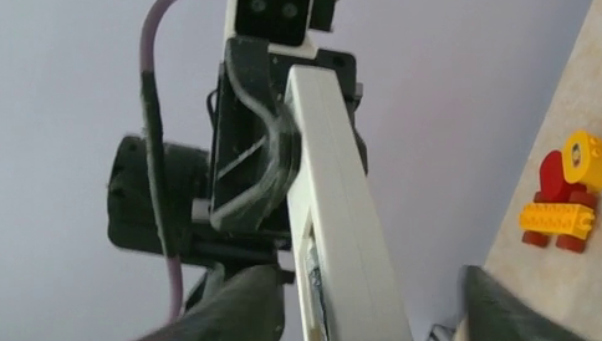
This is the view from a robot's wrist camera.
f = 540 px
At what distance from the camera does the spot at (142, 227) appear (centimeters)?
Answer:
35.1 cm
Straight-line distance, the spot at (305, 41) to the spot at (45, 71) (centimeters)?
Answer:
45.1 cm
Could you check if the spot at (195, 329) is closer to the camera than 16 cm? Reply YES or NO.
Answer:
YES
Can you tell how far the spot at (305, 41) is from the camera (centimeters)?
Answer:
32.9 cm
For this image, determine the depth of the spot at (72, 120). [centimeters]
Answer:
68.0 cm
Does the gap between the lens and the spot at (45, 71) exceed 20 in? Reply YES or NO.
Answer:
YES
